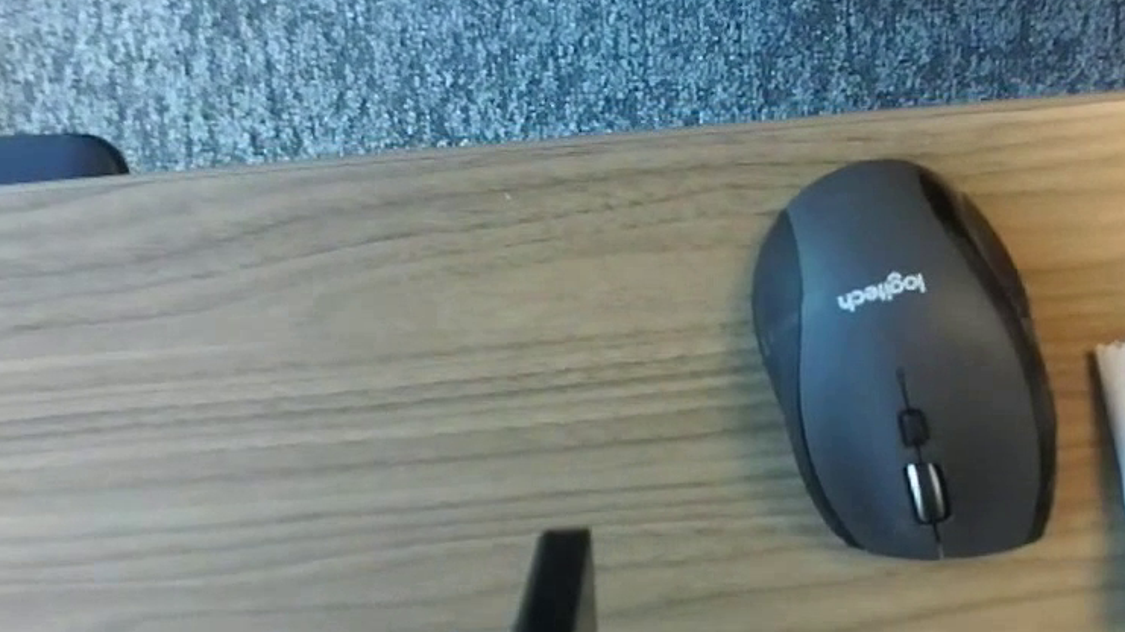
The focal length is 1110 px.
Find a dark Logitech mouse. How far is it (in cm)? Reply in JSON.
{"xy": [893, 316], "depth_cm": 25.9}
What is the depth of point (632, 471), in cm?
31.8
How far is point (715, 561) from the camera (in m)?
0.318
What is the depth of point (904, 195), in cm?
27.2
